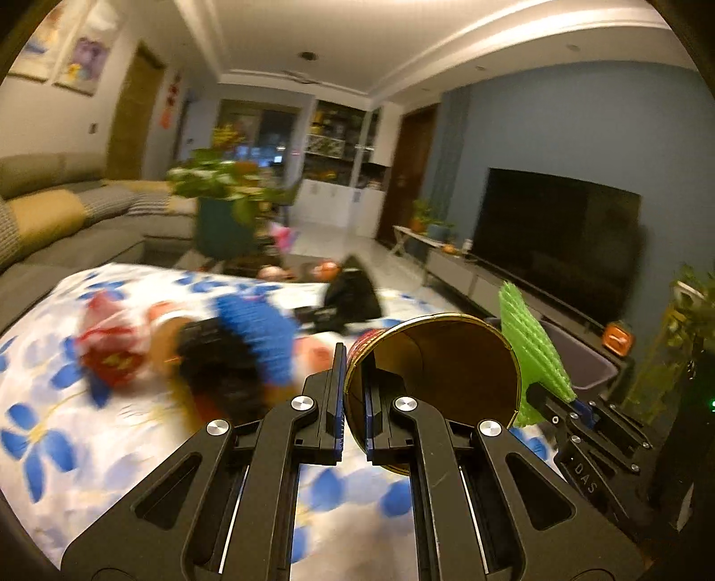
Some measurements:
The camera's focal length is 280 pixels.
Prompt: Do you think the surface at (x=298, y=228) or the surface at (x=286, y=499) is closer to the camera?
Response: the surface at (x=286, y=499)

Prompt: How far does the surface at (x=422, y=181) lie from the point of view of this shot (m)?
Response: 3.39 m

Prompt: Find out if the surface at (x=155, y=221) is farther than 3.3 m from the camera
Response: no

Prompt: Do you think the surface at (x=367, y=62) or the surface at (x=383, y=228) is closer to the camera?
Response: the surface at (x=367, y=62)

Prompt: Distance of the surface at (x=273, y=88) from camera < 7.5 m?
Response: yes

